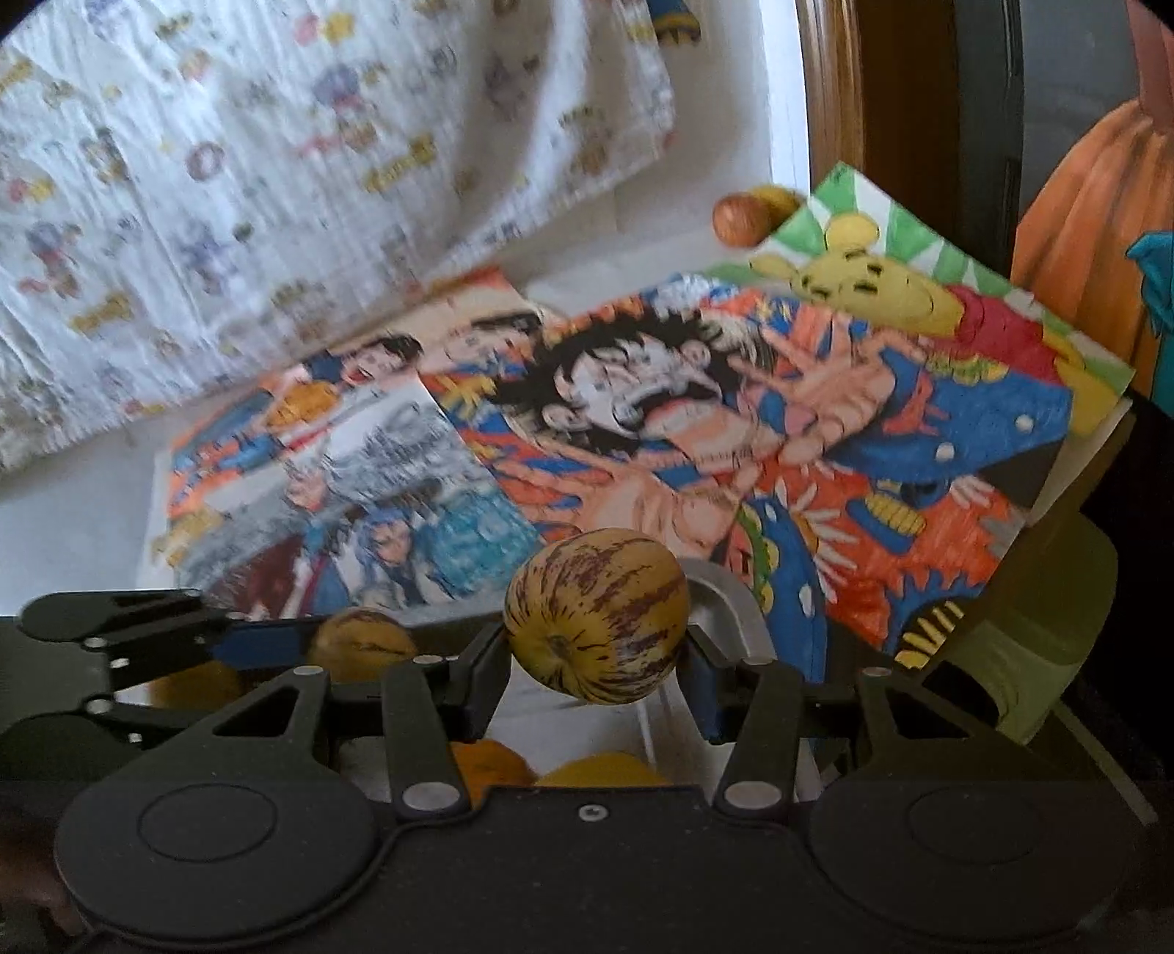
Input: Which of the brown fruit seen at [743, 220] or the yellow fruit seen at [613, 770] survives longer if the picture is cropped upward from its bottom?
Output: The brown fruit.
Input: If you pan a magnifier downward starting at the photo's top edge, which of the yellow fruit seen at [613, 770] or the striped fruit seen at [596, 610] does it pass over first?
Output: The striped fruit.
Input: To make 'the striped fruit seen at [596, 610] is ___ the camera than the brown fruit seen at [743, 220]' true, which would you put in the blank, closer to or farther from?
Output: Closer to.
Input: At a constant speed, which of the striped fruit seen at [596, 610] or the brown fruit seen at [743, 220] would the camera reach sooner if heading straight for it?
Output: The striped fruit.
